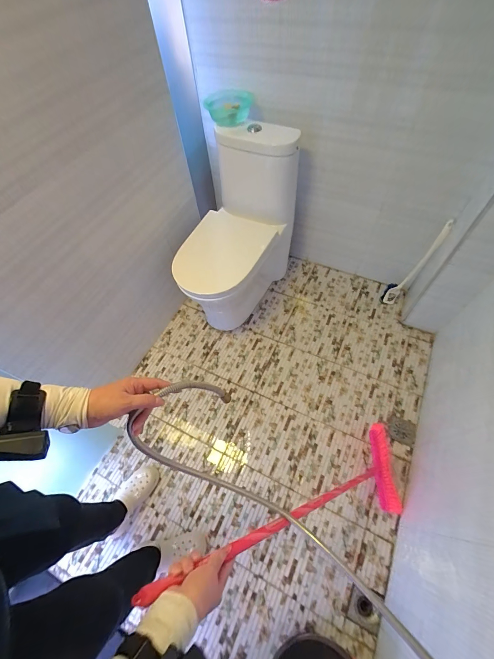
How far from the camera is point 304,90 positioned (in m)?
1.064

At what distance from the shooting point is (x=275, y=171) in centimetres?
113.6

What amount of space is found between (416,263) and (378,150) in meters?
0.534

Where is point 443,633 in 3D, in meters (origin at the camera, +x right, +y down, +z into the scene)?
(0.455, 0.702, 0.647)

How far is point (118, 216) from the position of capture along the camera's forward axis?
1009mm

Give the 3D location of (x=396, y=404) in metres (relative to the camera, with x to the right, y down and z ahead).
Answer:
(0.651, 0.325, 1.217)

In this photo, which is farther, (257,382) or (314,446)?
(257,382)

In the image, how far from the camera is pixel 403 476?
107.2 centimetres

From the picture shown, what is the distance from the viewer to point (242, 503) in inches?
41.89

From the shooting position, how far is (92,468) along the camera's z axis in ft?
3.742

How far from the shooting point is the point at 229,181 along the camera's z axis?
126.3 cm

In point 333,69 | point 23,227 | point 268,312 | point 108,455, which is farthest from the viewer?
point 268,312

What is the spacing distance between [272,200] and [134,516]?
1438 millimetres

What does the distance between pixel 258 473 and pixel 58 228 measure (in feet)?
3.605

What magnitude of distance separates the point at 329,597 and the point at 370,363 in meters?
0.888

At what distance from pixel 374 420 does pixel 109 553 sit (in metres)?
1.132

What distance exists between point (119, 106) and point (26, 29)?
0.774ft

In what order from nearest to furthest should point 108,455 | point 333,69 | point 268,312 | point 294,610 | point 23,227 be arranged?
point 23,227, point 294,610, point 333,69, point 108,455, point 268,312

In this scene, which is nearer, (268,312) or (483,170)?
(483,170)

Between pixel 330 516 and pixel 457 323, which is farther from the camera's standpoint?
pixel 457 323

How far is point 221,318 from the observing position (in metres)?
1.429

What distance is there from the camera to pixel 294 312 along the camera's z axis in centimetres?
149.3

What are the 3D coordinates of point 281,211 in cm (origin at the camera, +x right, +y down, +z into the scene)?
(16.6, -57.2, 135.6)
